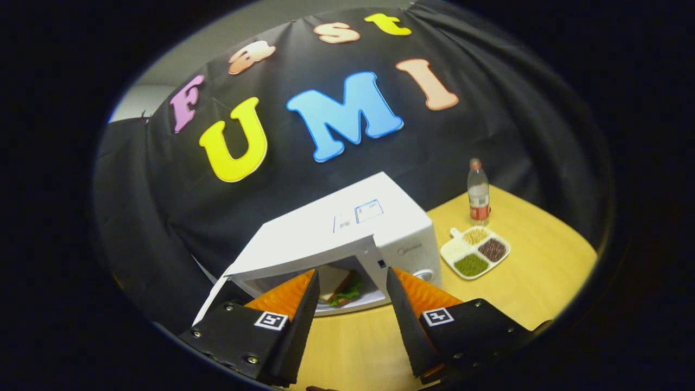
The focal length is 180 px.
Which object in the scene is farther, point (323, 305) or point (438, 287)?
point (323, 305)

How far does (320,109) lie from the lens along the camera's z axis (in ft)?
1.654

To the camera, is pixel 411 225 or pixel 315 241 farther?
pixel 315 241

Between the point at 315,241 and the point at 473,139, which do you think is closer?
the point at 315,241

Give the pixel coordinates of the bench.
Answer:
(521, 293)

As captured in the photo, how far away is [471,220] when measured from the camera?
0.417 metres

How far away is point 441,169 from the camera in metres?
0.583

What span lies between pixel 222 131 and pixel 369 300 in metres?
0.778

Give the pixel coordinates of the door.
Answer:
[215, 301]

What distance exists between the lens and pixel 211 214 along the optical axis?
1.852 feet

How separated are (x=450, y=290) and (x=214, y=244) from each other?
899mm

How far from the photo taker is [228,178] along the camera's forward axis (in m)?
0.536

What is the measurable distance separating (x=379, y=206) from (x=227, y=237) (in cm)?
67.6

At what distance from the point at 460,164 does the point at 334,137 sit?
497 millimetres

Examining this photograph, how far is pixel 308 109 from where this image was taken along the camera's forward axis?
49.9cm

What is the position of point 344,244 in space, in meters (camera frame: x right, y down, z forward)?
(-0.006, 0.073, 0.238)

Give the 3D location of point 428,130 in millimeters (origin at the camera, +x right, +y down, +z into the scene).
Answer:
(291, -284, 539)

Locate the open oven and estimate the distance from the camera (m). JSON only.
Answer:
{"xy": [347, 231], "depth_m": 0.270}

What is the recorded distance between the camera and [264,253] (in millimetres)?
303

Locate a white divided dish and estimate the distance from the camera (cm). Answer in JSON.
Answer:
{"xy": [475, 252], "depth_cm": 32.5}

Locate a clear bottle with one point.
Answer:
(478, 193)

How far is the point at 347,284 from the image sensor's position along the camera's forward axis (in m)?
0.374

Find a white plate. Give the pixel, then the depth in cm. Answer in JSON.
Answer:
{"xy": [358, 300], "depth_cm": 34.0}
